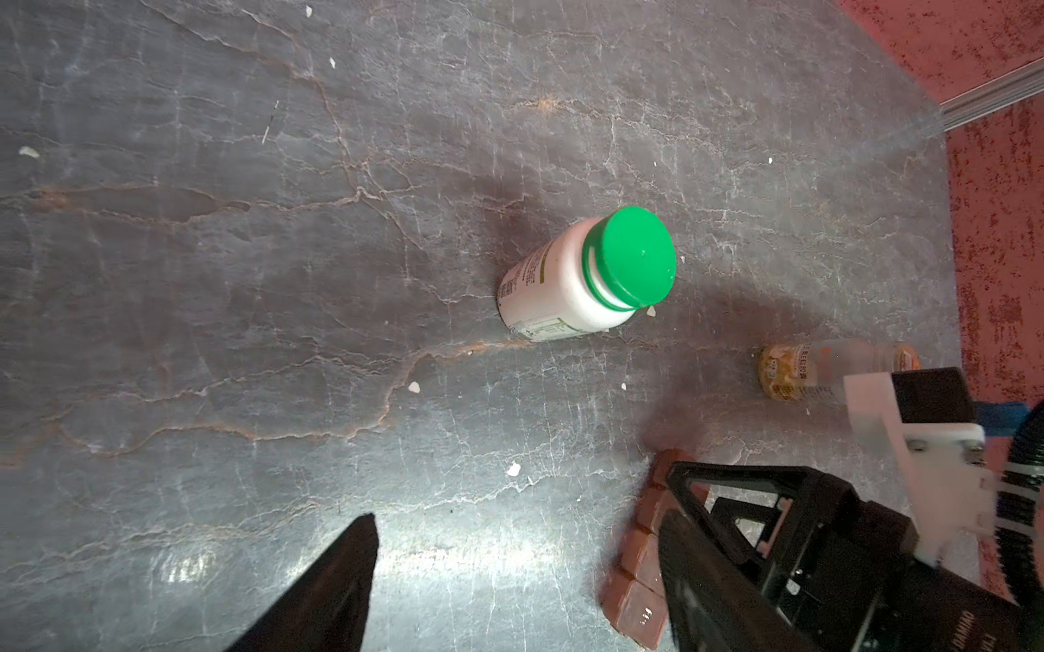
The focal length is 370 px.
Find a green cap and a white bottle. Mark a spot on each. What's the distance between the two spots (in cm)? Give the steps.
Green cap: pixel (628, 240), depth ≈ 15.1 cm
White bottle: pixel (603, 270), depth ≈ 14.7 cm
Offset in the image plane ≈ 1.6 cm
Depth offset = 15.1 - 14.7 = 0.4 cm
Straight-line distance = √(offset in the image plane² + depth offset²) = √(1.6² + 0.4²) = 1.6 cm
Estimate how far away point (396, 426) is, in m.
0.206
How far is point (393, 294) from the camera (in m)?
0.214
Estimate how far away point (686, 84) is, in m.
0.346
